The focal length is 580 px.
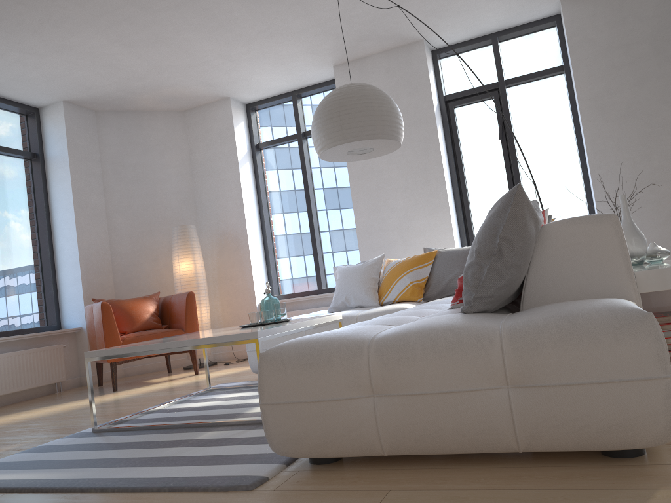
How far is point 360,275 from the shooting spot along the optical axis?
4844mm

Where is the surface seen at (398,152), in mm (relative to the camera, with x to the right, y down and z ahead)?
(640, -1016, 5946)

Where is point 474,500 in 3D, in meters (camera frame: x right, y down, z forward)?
(0.35, 0.63, 1.48)

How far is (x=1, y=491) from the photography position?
2.19 meters

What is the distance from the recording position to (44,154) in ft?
20.5

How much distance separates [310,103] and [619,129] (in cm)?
334

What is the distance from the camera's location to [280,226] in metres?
6.96

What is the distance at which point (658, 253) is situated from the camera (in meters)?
3.19

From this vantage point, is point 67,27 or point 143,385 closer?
point 67,27

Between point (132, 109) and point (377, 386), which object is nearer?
point (377, 386)

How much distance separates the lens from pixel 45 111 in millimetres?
6239

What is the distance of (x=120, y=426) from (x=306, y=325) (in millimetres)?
1166

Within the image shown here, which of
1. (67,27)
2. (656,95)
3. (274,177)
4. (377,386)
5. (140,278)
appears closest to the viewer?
(377,386)

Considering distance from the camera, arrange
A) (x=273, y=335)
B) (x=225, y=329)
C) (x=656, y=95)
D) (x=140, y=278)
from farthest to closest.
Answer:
(x=140, y=278), (x=656, y=95), (x=225, y=329), (x=273, y=335)

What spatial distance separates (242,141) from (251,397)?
395cm

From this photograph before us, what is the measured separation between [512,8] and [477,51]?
0.72 m

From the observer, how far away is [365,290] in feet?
15.6

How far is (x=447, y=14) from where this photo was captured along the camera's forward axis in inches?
212

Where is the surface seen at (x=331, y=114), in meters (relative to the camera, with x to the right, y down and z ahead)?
(-0.03, -0.83, 3.52)

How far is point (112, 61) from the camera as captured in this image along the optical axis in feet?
17.7

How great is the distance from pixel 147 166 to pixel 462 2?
3.84 m

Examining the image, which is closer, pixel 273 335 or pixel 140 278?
pixel 273 335

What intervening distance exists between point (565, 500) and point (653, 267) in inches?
52.3
